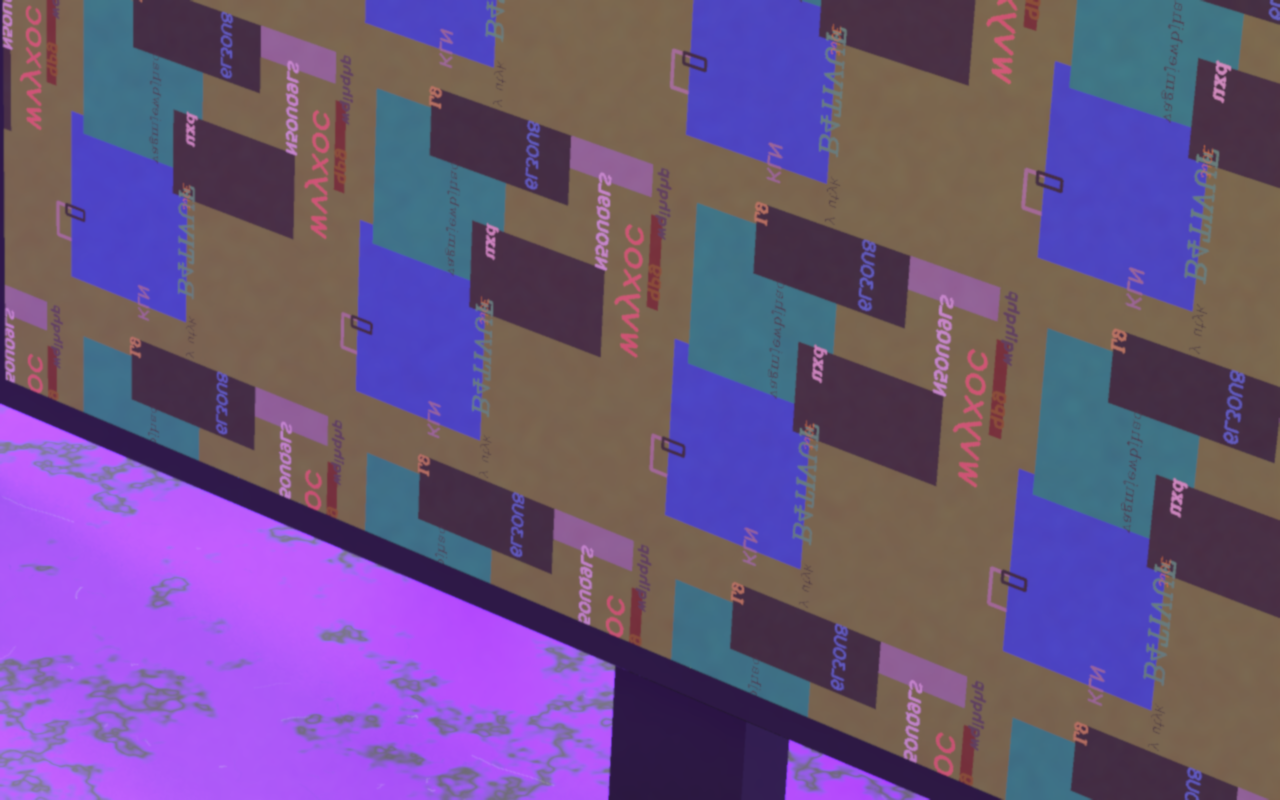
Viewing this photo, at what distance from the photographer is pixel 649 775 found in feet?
5.562

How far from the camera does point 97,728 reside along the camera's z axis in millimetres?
1922

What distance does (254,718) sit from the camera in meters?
1.935

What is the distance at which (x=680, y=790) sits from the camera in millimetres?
1688

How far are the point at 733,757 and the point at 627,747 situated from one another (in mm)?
46

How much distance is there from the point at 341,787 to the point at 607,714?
4.62 inches

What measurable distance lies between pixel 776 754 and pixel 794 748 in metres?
0.254

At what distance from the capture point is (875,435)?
157.2 cm

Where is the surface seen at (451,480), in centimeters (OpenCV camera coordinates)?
(-6.3, 2.7, 169.6)

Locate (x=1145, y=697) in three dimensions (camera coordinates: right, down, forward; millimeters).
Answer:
(152, 90, 1537)

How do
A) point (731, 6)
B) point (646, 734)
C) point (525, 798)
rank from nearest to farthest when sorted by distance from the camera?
point (731, 6)
point (646, 734)
point (525, 798)

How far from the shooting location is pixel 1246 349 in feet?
4.828

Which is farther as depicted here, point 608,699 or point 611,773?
point 608,699

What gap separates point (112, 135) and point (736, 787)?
0.314m

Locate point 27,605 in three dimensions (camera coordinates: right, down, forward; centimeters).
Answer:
(-24.1, 8.1, 200.8)

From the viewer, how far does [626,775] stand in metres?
1.702

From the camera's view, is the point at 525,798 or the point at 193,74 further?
the point at 525,798

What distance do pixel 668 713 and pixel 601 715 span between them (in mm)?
271

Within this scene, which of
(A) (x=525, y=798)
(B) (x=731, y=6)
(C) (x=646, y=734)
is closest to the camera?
(B) (x=731, y=6)

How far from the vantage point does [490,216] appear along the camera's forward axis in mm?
1646

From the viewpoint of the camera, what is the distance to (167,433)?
1.778 meters

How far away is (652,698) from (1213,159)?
0.323 meters

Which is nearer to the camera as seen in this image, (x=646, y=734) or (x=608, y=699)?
(x=646, y=734)
